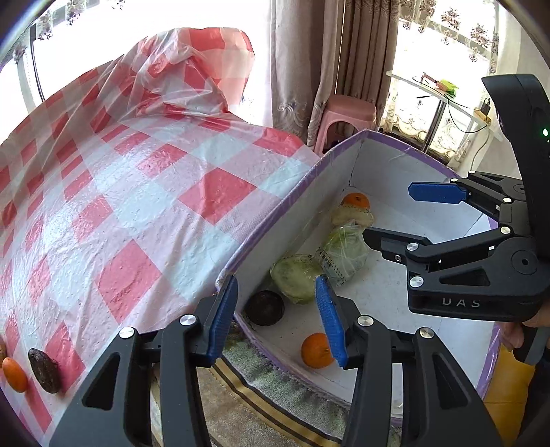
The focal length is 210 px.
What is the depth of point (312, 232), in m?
0.30
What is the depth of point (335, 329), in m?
0.08
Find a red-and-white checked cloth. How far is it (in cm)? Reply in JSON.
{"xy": [132, 183], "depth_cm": 20.3}
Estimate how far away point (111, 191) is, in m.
0.20
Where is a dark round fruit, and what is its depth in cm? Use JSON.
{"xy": [264, 308], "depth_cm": 21.3}
